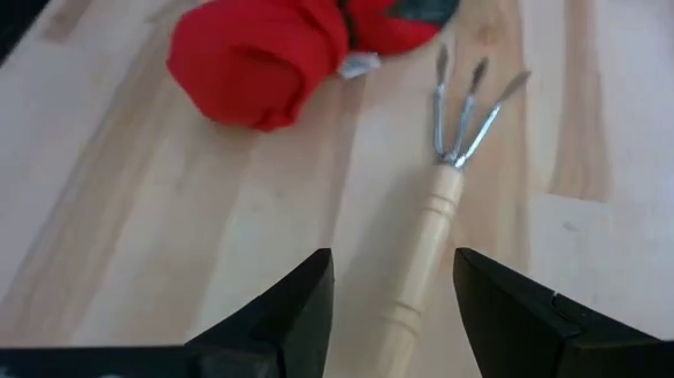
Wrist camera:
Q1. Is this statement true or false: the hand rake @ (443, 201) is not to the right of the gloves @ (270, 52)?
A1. False

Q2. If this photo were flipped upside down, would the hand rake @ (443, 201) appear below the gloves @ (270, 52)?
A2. No

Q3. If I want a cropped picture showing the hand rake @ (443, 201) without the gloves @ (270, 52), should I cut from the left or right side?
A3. Left

